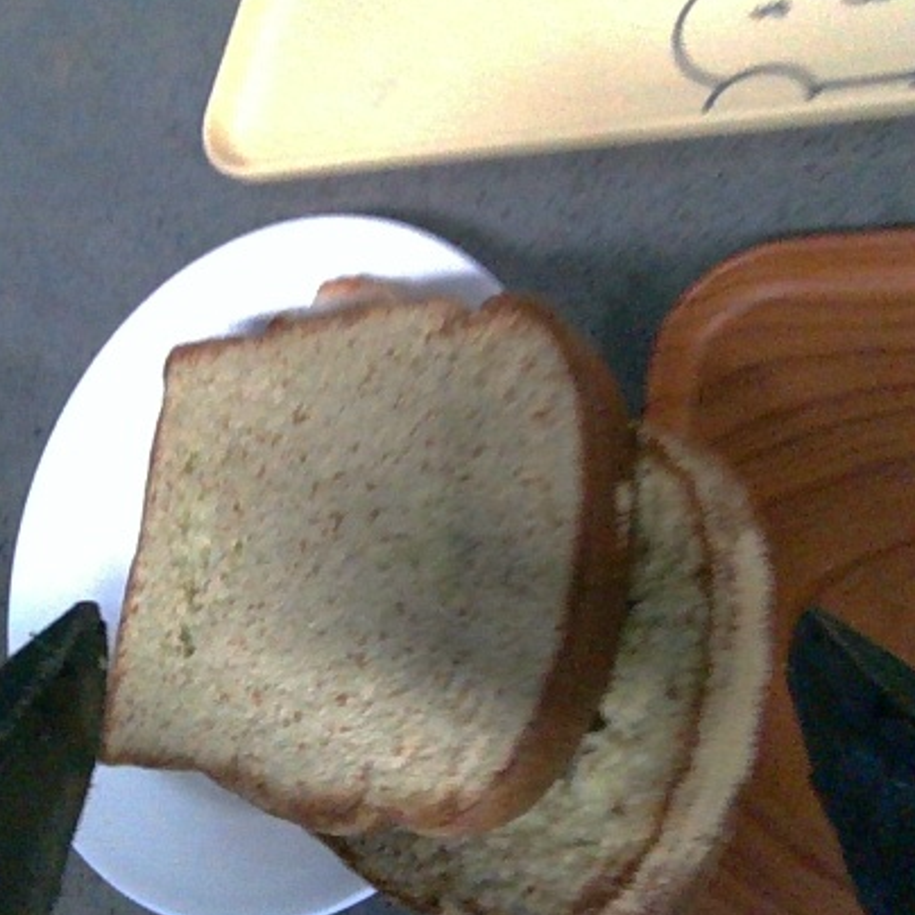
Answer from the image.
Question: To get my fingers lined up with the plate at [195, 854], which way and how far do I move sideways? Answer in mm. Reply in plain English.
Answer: Compared with the fingertips, the plate at [195, 854] sits off to the side by 56 mm to the left.

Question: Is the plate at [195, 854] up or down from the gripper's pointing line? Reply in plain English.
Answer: In gripper coordinates, pointing straight at the plate at [195, 854] requires the gripper to move down.

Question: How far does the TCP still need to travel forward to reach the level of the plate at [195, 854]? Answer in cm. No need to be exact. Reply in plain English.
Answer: Along the tool axis, the plate at [195, 854] sits beyond the tool tip by 8 cm.

